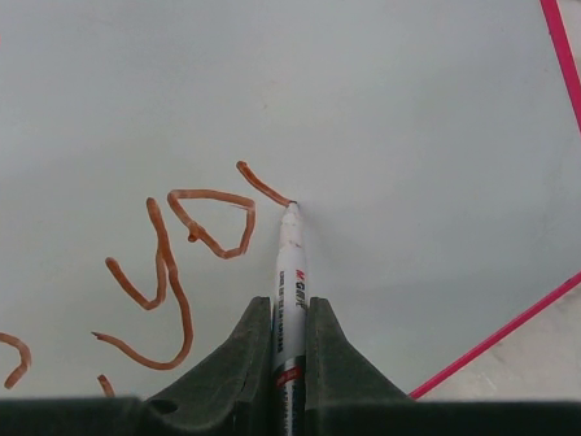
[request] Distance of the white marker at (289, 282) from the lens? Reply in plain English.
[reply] Around 14.2 centimeters.
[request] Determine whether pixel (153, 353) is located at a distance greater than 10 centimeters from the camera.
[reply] yep
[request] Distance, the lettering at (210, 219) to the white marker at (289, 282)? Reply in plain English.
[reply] ~5.6 centimeters
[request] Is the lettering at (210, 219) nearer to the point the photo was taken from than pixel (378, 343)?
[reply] yep
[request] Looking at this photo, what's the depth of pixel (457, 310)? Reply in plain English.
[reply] Looks like 23.0 centimeters.
